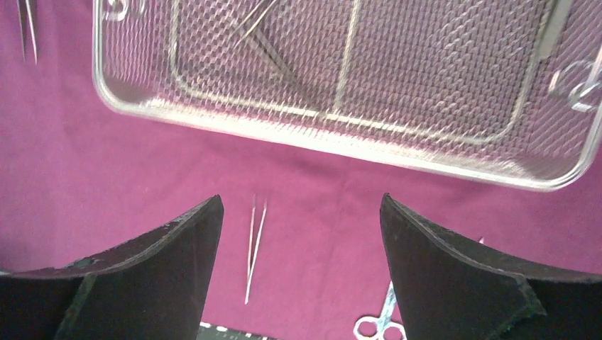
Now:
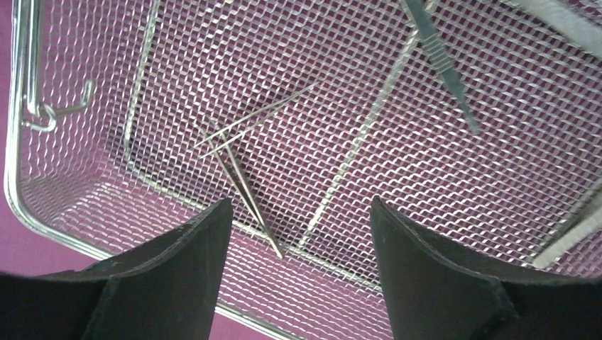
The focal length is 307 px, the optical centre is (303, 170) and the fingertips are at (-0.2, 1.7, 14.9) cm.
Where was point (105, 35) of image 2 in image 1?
out of view
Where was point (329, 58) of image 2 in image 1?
out of view
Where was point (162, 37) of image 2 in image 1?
out of view
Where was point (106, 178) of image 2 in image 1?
[160, 97]
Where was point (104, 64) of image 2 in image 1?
out of view
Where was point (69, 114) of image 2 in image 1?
[132, 15]
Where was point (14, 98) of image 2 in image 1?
out of view
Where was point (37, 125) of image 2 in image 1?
[112, 11]
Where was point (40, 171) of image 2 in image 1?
[115, 69]
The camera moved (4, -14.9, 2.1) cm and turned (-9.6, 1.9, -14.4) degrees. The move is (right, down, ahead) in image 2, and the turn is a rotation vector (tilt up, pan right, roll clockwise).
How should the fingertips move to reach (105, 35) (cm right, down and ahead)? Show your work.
In image 1: out of view, so can't triangulate
Depth ≈ 18.9 cm
Right of the camera ≈ -12.4 cm
Down from the camera ≈ -8.4 cm
Offset = (right, down, depth) − fingertips = (-12.4, -8.4, 18.9) − (-0.2, 1.7, 14.9) = (-12.2, -10.1, 4.0) cm
Is that point where the fingertips would close? no
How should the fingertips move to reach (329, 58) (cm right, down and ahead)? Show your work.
In image 1: out of view, so can't triangulate
Depth ≈ 19.1 cm
Right of the camera = (x − centre x) × depth ÷ focal length = (329 − 303) × 19.1 ÷ 307 = 1.6 cm
Down from the camera = (y − centre y) × depth ÷ focal length = (58 − 170) × 19.1 ÷ 307 = -7.0 cm
Offset = (right, down, depth) − fingertips = (1.6, -7.0, 19.1) − (-0.2, 1.7, 14.9) = (1.8, -8.7, 4.2) cm
Is that point where the fingertips would close? no
